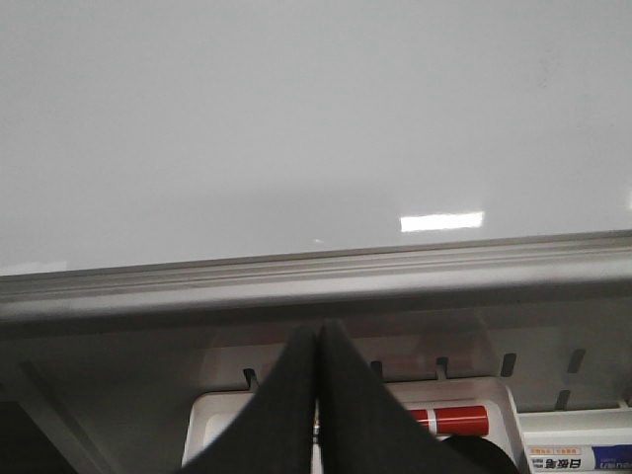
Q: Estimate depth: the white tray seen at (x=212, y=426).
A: 12.1 in
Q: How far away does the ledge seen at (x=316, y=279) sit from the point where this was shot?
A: 7.8 in
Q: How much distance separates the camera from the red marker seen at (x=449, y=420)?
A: 11.7 in
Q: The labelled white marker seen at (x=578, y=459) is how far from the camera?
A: 12.2 in
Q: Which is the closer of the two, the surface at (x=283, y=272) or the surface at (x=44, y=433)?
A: the surface at (x=283, y=272)
